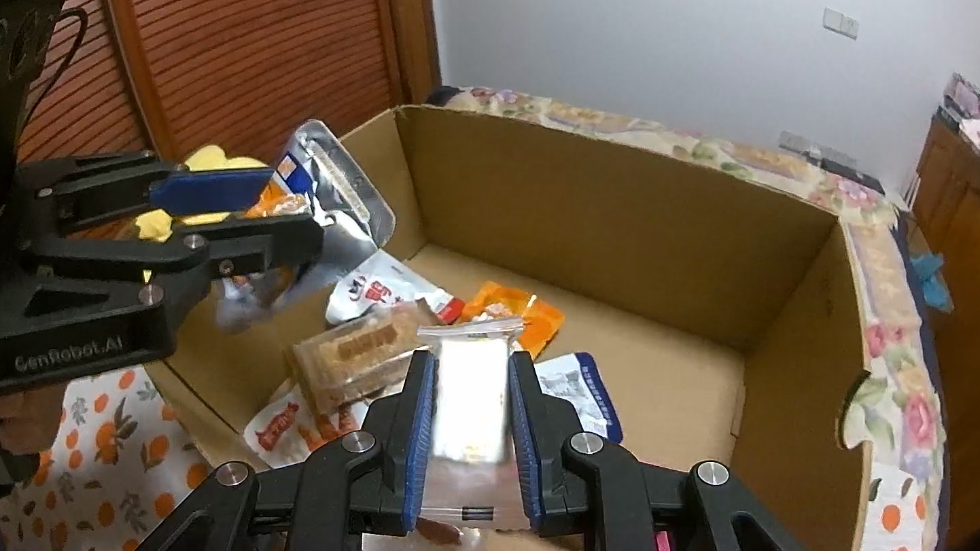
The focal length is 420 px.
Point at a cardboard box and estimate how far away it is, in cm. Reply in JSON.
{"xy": [708, 290], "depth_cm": 23.5}
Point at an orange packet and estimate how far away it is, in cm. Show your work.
Pixel: (497, 299)
Endpoints: (475, 296), (553, 336)
Size in the image = √((553 − 475)² + (336 − 296)²) = 88 px
True size ≈ 6.1 cm
Depth = focal length × true size / size in the image = 420 × 6.1 / 88 = 29.1 cm
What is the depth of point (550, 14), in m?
1.688
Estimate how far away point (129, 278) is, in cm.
8.6
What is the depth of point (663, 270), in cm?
24.7
